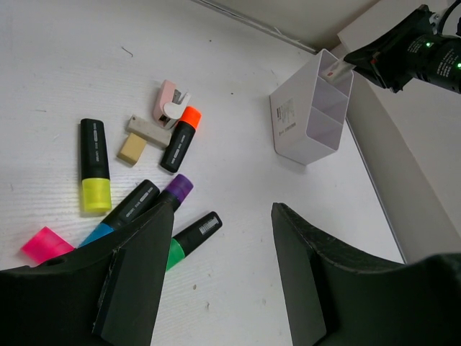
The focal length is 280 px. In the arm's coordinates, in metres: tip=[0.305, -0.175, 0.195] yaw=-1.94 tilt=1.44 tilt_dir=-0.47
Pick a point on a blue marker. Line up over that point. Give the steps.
Blue marker: at (140, 201)
Going straight down, the gripper lands at: (115, 268)
Gap right in the image ≈ 0.007 m
Gap up in the image ≈ 0.069 m
Image right, in the arm's axes = (cos(yaw), sin(yaw)) = (cos(-1.94), sin(-1.94)) = (-0.361, -0.933)
Image up, in the arm's axes = (-sin(yaw), cos(yaw)) = (0.933, -0.361)
Move = gap right × image right + gap up × image up = 0.007 × (-0.361, -0.933) + 0.069 × (0.933, -0.361) = (0.062, -0.031) m
Target = tip + move = (0.305, -0.175) + (0.062, -0.031) = (0.367, -0.206) m
Length of the move = √(0.062² + (-0.031)²) = 0.069 m
Lined up already (within 0.02 m)? 0.069 ≥ 0.02, so no
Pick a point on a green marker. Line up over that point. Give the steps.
Green marker: at (194, 236)
Going straight down, the gripper lands at: (115, 268)
Gap right in the image ≈ 0.080 m
Gap up in the image ≈ 0.045 m
Image right, in the arm's axes = (cos(yaw), sin(yaw)) = (cos(-1.94), sin(-1.94)) = (-0.361, -0.933)
Image up, in the arm's axes = (-sin(yaw), cos(yaw)) = (0.933, -0.361)
Move = gap right × image right + gap up × image up = 0.080 × (-0.361, -0.933) + 0.045 × (0.933, -0.361) = (0.013, -0.091) m
Target = tip + move = (0.305, -0.175) + (0.013, -0.091) = (0.318, -0.266) m
Length of the move = √(0.013² + (-0.091)²) = 0.092 m
Lined up already (within 0.02 m)? 0.092 ≥ 0.02, so no
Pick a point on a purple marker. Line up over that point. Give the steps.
Purple marker: at (176, 191)
Going straight down, the gripper lands at: (115, 268)
Gap right in the image ≈ 0.049 m
Gap up in the image ≈ 0.093 m
Image right, in the arm's axes = (cos(yaw), sin(yaw)) = (cos(-1.94), sin(-1.94)) = (-0.361, -0.933)
Image up, in the arm's axes = (-sin(yaw), cos(yaw)) = (0.933, -0.361)
Move = gap right × image right + gap up × image up = 0.049 × (-0.361, -0.933) + 0.093 × (0.933, -0.361) = (0.069, -0.079) m
Target = tip + move = (0.305, -0.175) + (0.069, -0.079) = (0.374, -0.254) m
Length of the move = √(0.069² + (-0.079)²) = 0.105 m
Lined up already (within 0.02 m)? 0.105 ≥ 0.02, so no
